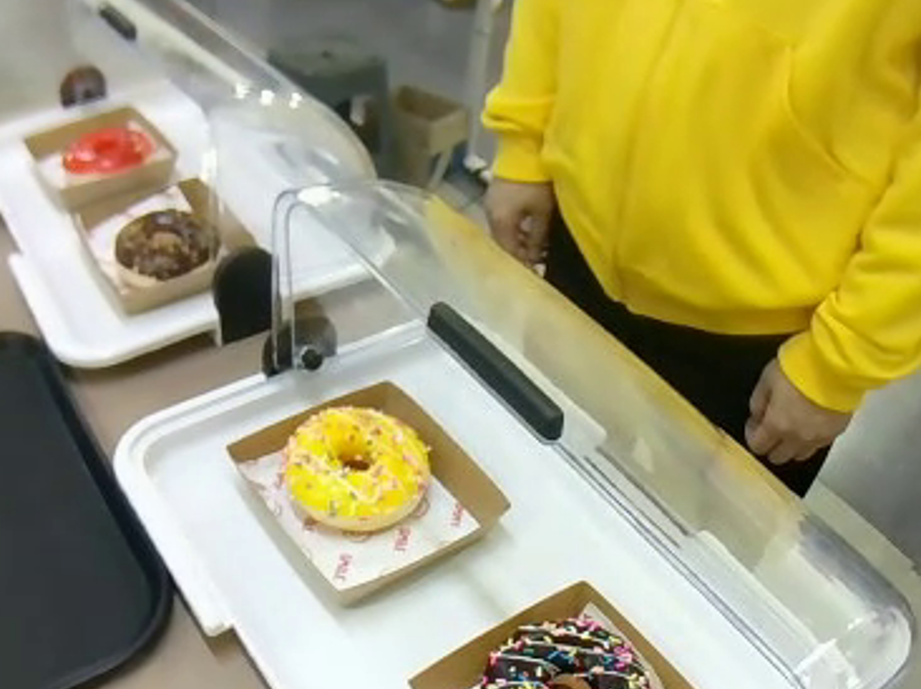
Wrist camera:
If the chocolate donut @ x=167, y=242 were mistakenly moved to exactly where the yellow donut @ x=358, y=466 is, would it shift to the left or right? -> right
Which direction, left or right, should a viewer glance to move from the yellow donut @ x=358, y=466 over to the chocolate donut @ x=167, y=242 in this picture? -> left
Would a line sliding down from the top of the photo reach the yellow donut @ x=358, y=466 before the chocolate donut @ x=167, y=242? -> no
